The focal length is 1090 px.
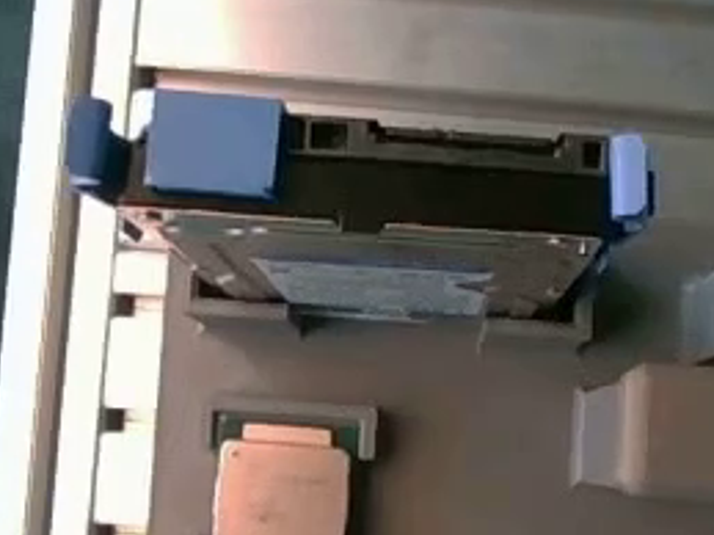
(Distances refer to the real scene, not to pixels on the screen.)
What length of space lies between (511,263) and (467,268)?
0.015m

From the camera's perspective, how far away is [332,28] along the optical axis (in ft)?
1.312

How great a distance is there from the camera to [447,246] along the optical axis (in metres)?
0.235

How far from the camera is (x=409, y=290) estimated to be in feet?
0.987

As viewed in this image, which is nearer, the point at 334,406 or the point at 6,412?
the point at 334,406

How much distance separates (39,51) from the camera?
0.405 meters

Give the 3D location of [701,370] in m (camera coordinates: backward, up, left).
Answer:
(-0.227, -0.022, -0.074)

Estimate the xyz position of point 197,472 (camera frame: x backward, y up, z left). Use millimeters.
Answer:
(-368, -70, 54)

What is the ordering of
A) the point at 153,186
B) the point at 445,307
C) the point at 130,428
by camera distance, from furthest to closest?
the point at 130,428 > the point at 445,307 > the point at 153,186

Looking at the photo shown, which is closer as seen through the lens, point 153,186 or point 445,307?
point 153,186

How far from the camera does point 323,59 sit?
1.306 ft

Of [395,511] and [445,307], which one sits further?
[395,511]

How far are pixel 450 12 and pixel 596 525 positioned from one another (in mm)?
188

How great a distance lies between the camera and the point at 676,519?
0.351 m

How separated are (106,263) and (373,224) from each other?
18.8cm

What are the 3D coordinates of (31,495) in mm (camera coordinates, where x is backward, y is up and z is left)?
(-380, -79, 112)

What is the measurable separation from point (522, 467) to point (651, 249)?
87 millimetres

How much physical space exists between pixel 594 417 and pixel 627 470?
0.110 metres

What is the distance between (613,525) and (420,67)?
0.570ft

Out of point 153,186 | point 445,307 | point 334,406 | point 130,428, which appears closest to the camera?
point 153,186

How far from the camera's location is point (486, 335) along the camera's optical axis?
0.344 metres

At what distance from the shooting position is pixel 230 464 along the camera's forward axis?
353mm

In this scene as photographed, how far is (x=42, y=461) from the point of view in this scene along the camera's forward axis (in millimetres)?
383
